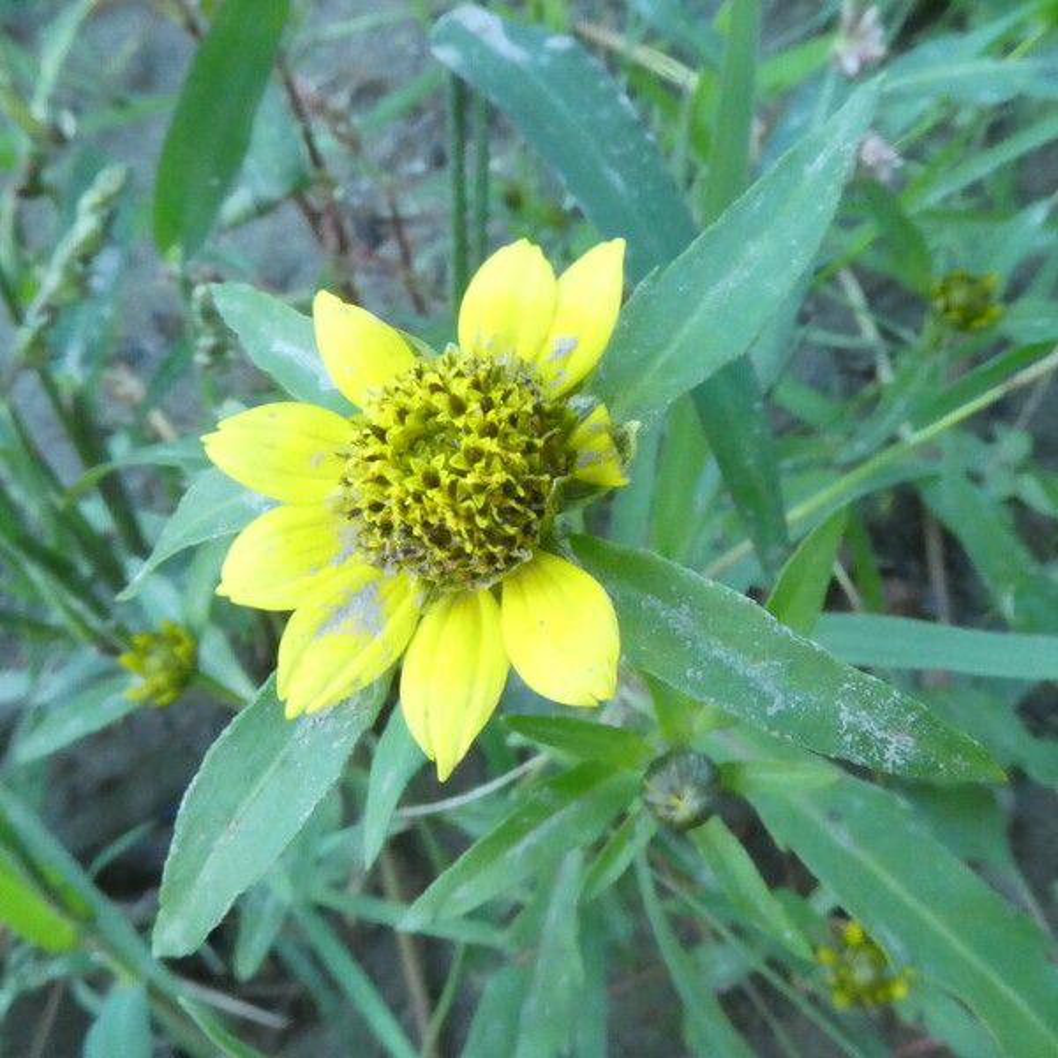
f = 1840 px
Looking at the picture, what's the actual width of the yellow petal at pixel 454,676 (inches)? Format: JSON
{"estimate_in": 0.3}

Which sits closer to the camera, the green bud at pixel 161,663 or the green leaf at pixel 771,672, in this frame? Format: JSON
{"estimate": "green leaf"}

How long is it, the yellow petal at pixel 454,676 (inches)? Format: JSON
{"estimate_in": 0.5}

